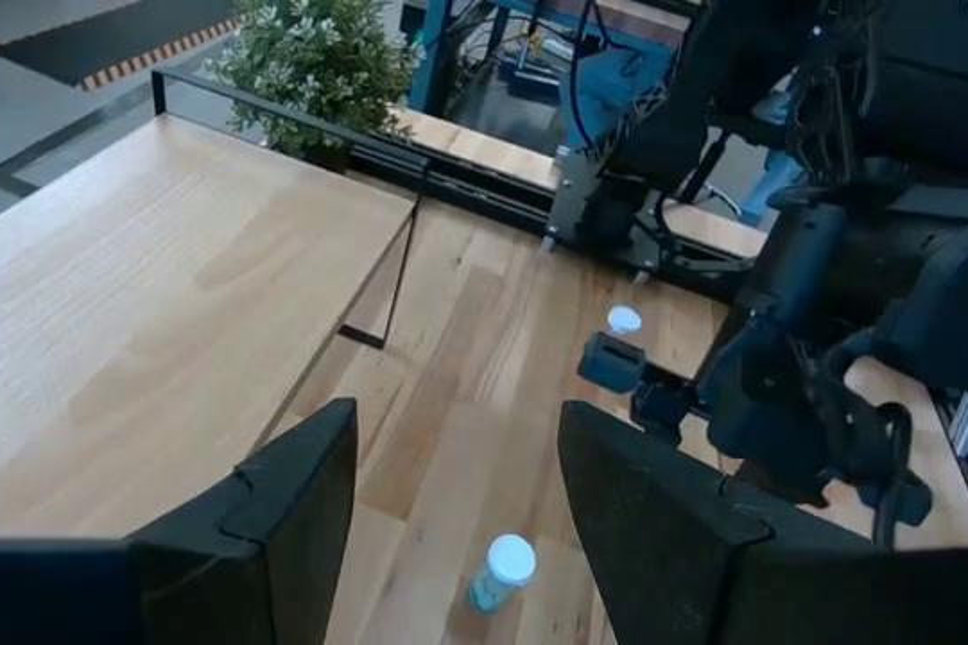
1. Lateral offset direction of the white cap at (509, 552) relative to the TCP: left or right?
right
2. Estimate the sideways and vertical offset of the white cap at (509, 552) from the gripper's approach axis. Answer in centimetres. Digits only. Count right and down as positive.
[4.2, 17.5]
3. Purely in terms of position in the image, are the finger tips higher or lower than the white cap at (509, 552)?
higher
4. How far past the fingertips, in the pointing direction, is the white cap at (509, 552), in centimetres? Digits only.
16.7
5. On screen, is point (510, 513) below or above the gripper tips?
below
